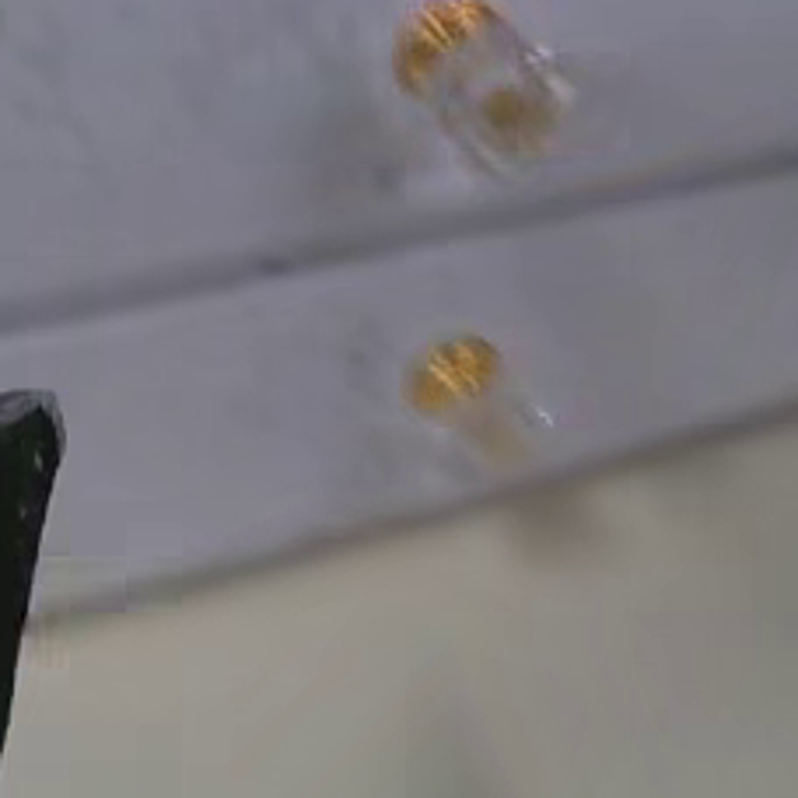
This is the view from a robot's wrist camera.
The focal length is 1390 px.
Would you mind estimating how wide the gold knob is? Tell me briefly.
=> Probably around 1.5 centimetres.
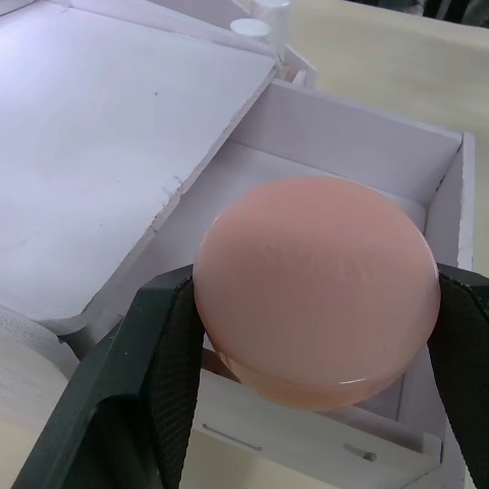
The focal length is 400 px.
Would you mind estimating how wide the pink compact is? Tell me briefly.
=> Probably around 5.5 centimetres.
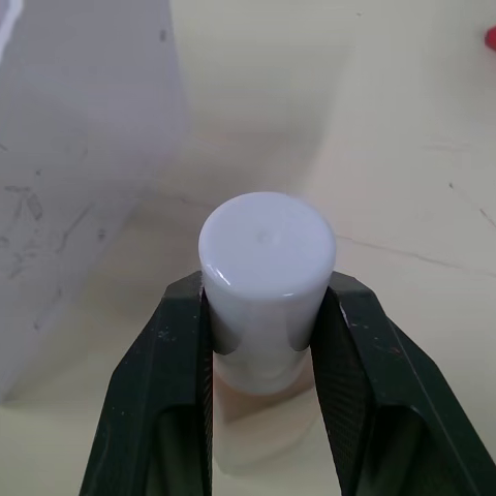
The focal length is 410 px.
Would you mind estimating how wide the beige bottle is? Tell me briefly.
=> Probably around 2.2 centimetres.
